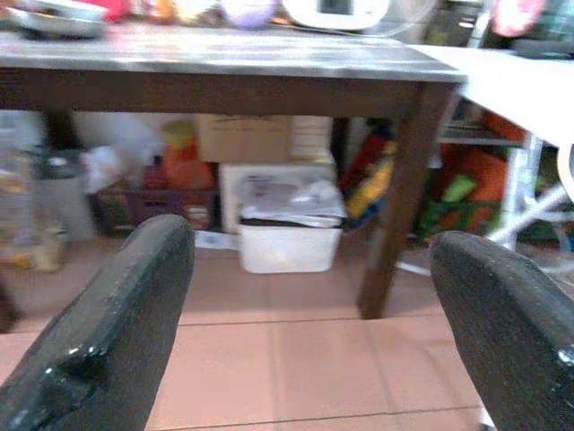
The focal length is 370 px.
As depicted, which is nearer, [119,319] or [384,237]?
[119,319]

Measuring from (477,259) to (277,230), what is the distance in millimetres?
992

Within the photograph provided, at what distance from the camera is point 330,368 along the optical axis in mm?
941

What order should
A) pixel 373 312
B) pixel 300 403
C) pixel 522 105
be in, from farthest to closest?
pixel 373 312
pixel 300 403
pixel 522 105

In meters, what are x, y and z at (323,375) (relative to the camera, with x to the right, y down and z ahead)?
(0.077, 0.413, 0.925)

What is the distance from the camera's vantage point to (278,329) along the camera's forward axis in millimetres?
1025

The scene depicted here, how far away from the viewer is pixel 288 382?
908mm

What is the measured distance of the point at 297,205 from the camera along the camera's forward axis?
1.08 meters

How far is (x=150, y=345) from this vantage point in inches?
2.81

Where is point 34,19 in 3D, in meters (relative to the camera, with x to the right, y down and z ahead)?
(-0.452, -0.338, 0.637)

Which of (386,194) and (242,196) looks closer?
(386,194)

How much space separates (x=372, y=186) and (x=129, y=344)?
1.11 meters

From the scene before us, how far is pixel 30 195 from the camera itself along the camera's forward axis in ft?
3.26

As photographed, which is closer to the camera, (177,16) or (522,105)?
(522,105)

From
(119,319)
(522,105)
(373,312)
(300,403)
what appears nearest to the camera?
(119,319)

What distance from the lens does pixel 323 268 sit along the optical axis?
1196 millimetres

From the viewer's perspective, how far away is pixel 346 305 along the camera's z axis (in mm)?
1110

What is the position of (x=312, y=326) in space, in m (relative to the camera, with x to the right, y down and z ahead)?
(0.056, 0.322, 1.040)

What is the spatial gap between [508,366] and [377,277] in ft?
3.05

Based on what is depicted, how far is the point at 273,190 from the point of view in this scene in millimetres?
1130

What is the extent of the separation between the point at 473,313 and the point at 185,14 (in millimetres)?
1014

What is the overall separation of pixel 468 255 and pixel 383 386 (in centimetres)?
94.6

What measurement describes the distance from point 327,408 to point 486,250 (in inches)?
35.57
